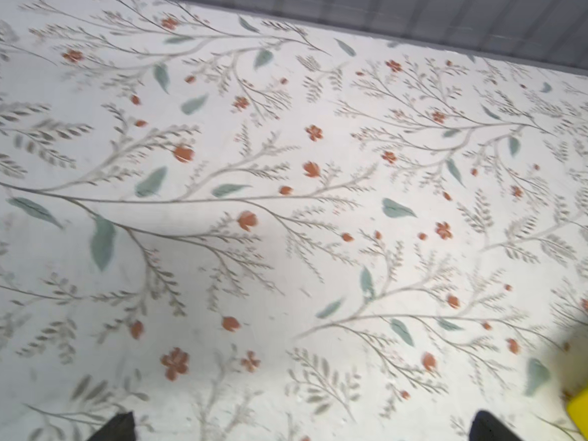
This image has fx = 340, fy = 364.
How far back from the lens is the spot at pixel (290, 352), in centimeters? roughly 22.1cm
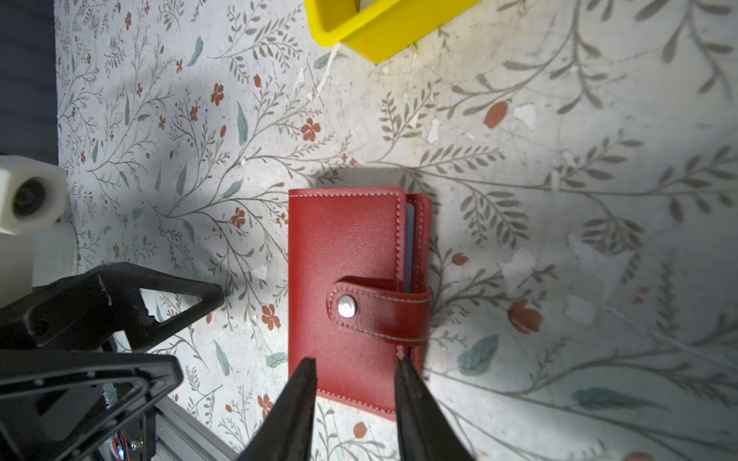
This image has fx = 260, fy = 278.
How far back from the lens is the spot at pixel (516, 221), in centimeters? roughly 10.7cm
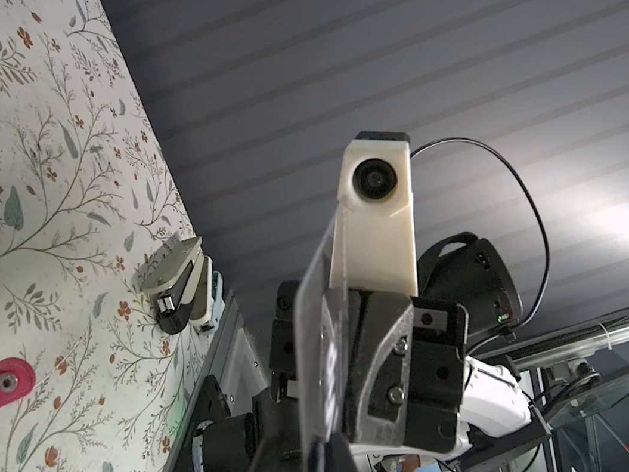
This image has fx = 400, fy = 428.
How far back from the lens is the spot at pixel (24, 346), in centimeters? roughly 26.3cm
